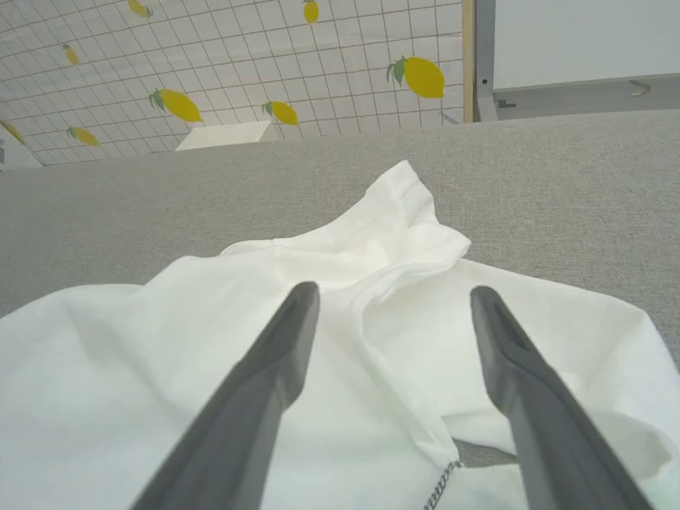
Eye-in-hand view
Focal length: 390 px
Between point (503, 1) and point (549, 247), the one more in the foreground is point (549, 247).
The camera sees point (211, 339) at a depth of 19.7 cm.
The camera's distance to point (553, 251) comes out to 22.9 cm.
Relative to the camera, point (105, 32) sits at a depth of 87.8 cm.
